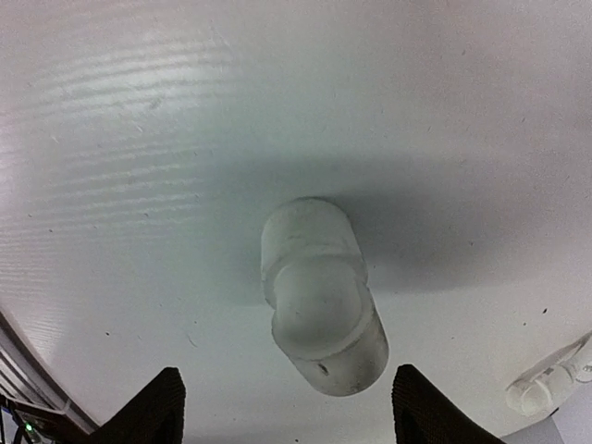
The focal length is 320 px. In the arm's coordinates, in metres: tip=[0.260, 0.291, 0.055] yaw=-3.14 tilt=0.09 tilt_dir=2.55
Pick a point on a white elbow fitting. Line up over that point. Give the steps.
White elbow fitting: pixel (319, 301)
Going straight down, the gripper lands at: (284, 276)
Offset right in the image ~ 0.007 m
Offset up in the image ~ 0.027 m, ignoring height (the point only appears below the landing spot because of the viewpoint)
Image right, in the arm's axes = (cos(yaw), sin(yaw)) = (cos(-3.14), sin(-3.14)) = (-1.000, -0.002)
Image up, in the arm's axes = (-sin(yaw), cos(yaw)) = (0.002, -1.000)
Move = offset right * image right + offset up * image up = 0.007 * (-1.000, -0.002) + 0.027 * (0.002, -1.000) = (-0.007, -0.027) m
Target = tip + move = (0.260, 0.291) + (-0.007, -0.027) = (0.253, 0.264) m
Length of the move = sqrt((-0.007)**2 + (-0.027)**2) = 0.028 m
Lined up to begin with (within 0.02 m)? 0.028 >= 0.02, so no
